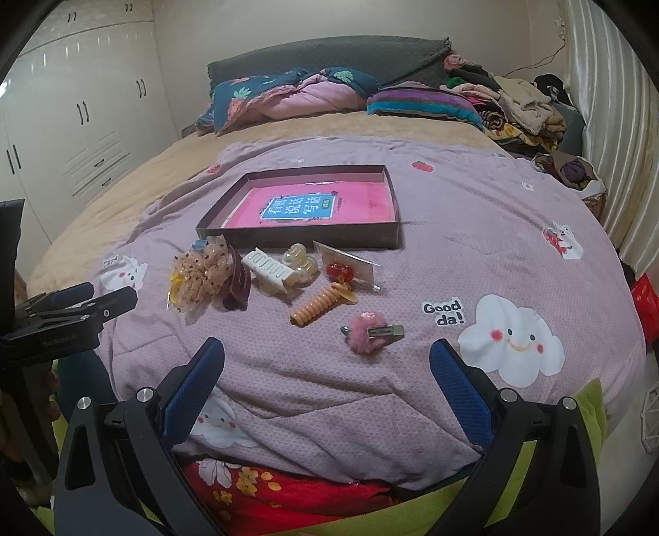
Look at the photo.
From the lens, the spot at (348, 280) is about 29.3 cm away.
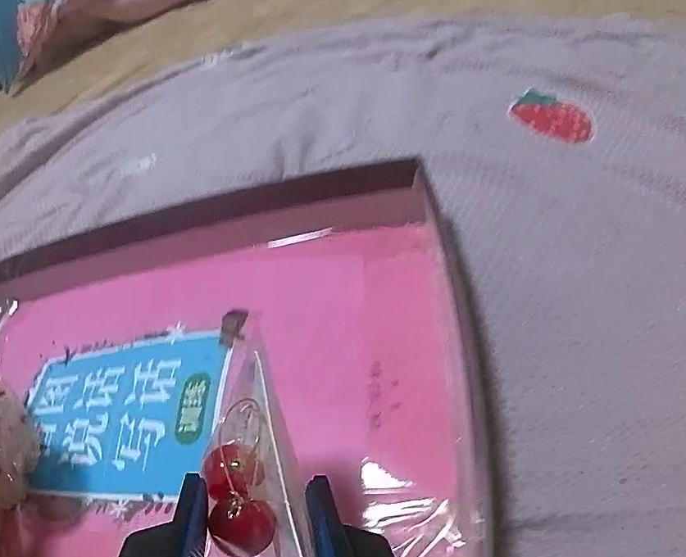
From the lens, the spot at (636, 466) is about 14.7 cm away.
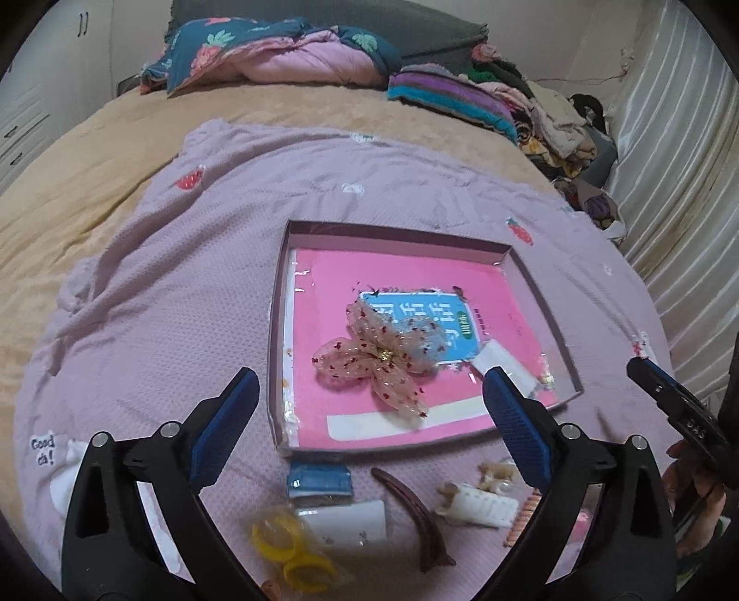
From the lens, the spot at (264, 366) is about 22.4 cm away.
